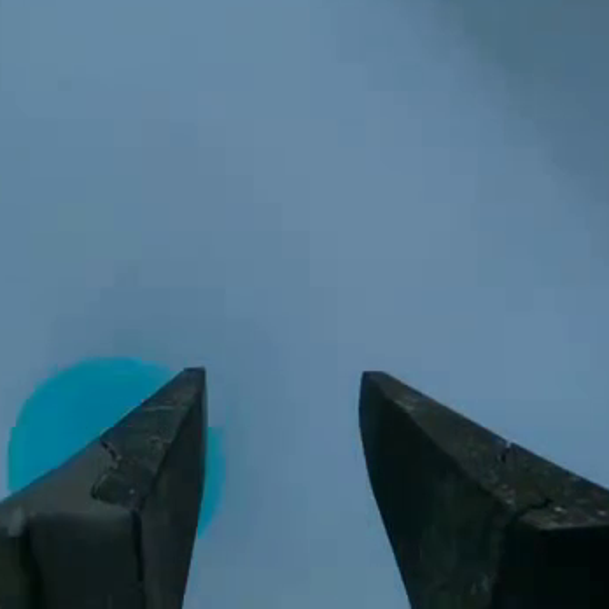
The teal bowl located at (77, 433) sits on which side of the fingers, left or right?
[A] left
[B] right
A
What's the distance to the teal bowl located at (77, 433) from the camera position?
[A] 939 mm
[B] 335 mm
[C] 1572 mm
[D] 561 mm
B
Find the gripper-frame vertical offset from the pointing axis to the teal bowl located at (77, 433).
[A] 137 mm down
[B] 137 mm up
A
